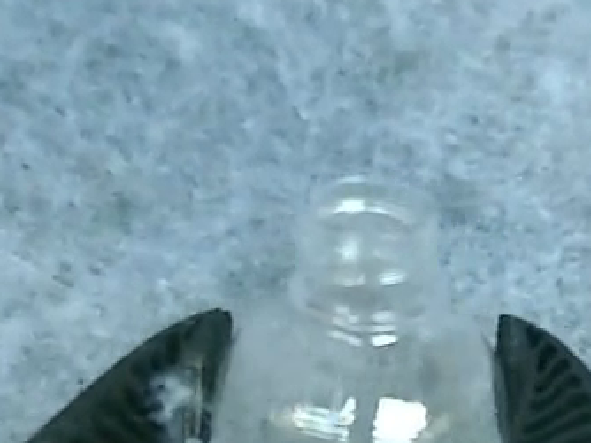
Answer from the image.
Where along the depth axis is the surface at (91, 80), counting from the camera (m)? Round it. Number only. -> 0.11
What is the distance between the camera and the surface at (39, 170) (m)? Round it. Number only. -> 0.12
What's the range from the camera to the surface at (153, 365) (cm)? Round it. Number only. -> 11
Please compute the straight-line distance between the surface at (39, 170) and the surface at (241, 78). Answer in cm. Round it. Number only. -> 3
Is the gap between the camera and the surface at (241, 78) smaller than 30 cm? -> yes
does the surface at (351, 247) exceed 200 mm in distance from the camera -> no
